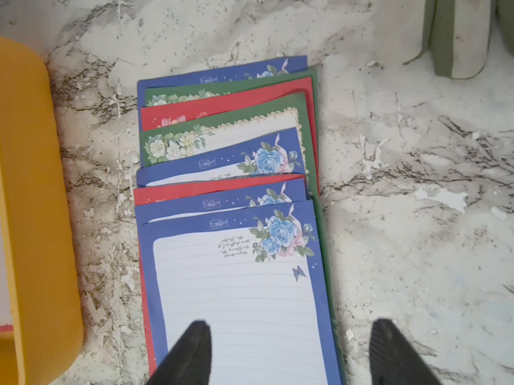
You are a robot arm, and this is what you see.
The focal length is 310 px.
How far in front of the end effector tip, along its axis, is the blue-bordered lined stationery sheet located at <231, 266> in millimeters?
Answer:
around 140mm
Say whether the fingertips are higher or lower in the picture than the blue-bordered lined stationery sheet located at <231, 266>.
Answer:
lower
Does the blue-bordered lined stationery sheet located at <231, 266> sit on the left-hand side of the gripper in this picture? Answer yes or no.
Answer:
yes
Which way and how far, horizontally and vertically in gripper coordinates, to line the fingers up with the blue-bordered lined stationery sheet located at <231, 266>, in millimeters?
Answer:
45mm to the left / 106mm down
